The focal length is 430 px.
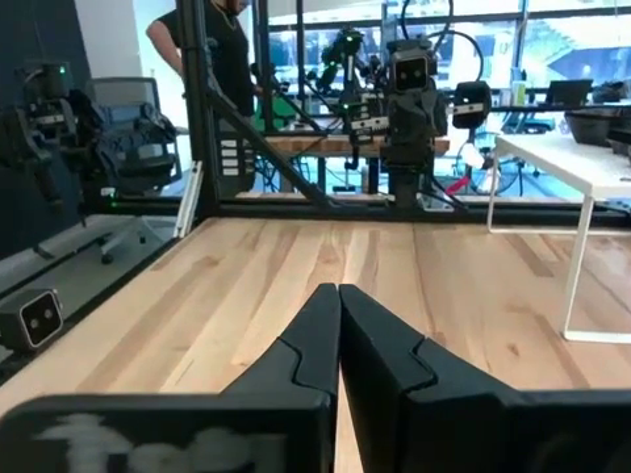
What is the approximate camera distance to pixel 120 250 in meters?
2.850

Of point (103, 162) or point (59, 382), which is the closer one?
point (59, 382)

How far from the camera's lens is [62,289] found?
2356 mm

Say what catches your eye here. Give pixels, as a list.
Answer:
- plates (630, 137)

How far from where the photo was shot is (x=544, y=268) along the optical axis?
22.19 inches

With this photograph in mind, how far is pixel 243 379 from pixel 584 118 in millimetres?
615

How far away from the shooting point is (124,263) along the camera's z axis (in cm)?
267.7

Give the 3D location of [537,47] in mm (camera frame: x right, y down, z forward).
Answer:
(2233, -1904, 4313)

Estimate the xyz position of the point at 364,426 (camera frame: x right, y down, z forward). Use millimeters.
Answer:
(9, 36, 81)

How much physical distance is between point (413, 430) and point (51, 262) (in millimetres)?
3165

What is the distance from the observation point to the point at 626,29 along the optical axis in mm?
4160

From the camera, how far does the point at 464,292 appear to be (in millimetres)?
509

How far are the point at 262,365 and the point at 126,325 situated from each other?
1.444ft

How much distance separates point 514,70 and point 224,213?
451.3cm

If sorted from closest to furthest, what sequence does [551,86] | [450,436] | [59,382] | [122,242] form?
[450,436], [59,382], [122,242], [551,86]

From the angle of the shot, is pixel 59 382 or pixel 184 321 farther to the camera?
pixel 184 321

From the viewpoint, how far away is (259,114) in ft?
6.980

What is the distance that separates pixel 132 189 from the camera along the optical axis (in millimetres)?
892
